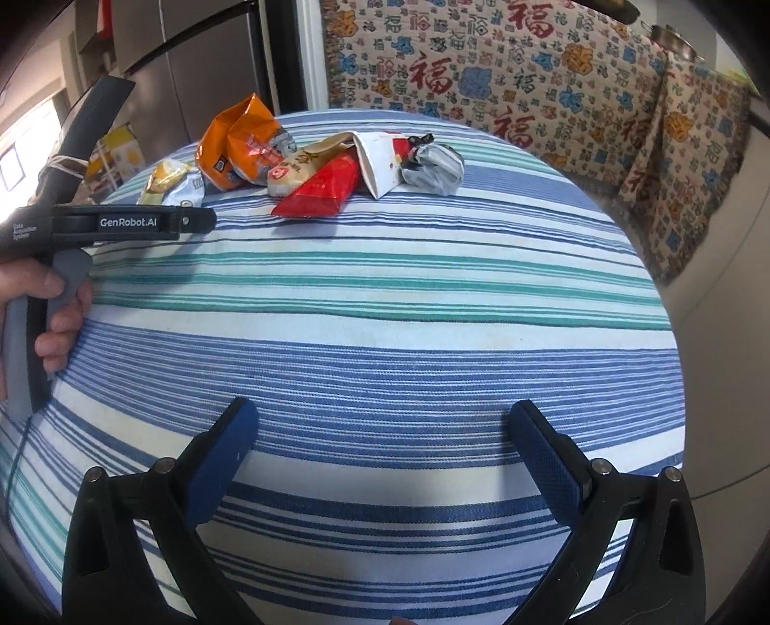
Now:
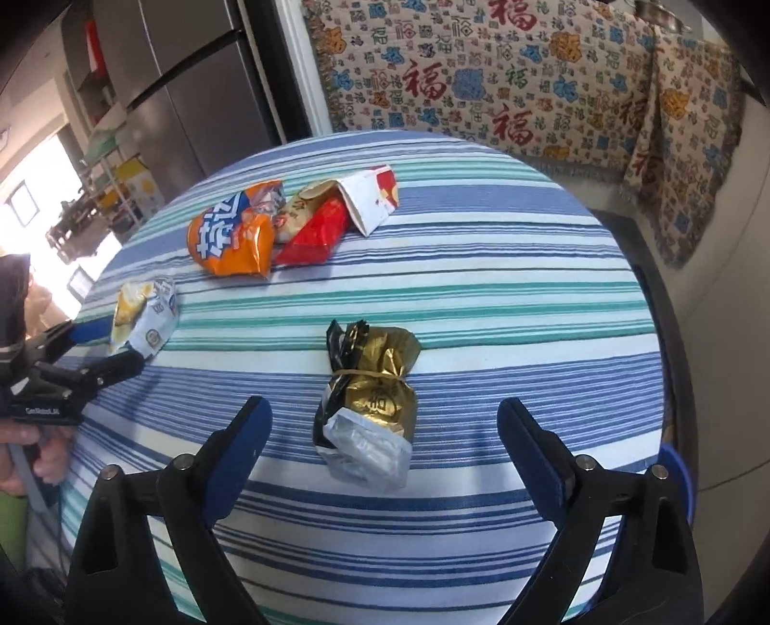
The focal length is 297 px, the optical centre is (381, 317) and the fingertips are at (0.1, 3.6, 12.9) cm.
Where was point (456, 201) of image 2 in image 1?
[471, 179]
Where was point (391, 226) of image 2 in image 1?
[404, 193]
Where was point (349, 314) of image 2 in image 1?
[356, 276]
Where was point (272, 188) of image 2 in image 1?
[279, 132]
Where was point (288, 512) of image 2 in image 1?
[275, 521]
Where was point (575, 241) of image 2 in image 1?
[594, 233]
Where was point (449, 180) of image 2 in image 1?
[462, 159]
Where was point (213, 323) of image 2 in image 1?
[189, 278]
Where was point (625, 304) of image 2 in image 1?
[645, 299]
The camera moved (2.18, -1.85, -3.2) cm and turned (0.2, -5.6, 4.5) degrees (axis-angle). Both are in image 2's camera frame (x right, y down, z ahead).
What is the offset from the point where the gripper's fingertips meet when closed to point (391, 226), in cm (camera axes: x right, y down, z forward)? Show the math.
Match in image 1: (404, 193)
Lens distortion: too large to triangulate
Estimated depth ≈ 24.2 cm
Right of the camera ≈ 0.8 cm
Down from the camera ≈ -7.7 cm
Offset = (right, down, depth) − fingertips = (0.8, -7.7, 24.2) − (0.1, 3.6, 12.9) = (0.7, -11.3, 11.3) cm
Between the fingers? no
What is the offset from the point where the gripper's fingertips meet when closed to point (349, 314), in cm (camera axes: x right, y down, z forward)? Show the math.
Match in image 1: (356, 276)
Lens distortion: small
Corrected for the turn = (356, 276) rotated by (-0.2, 5.6, -4.5) degrees = (382, 278)
Shift in y = 278 − 314 = -36 px
Pixels from centre = 278 − 317 = -39 px
Depth = (focal length × move down − pixels from centre × move ahead) ÷ shift = (297 × (-1.85) − (-39) × (-3.2)) ÷ (-36) = (-549.45 − 124.8) ÷ (-36) = -674.25 ÷ (-36) = 18.7 cm
Right of the camera = (x − centre x) × depth ÷ focal length = (349 − 381) × 18.7 ÷ 297 = -2.0 cm
Down from the camera = (y − centre y) × depth ÷ focal length = (314 − 317) × 18.7 ÷ 297 = -0.2 cm
Offset = (right, down, depth) − fingertips = (-2.0, -0.2, 18.7) − (0.1, 3.6, 12.9) = (-2.1, -3.8, 5.8) cm
Between the fingers? no
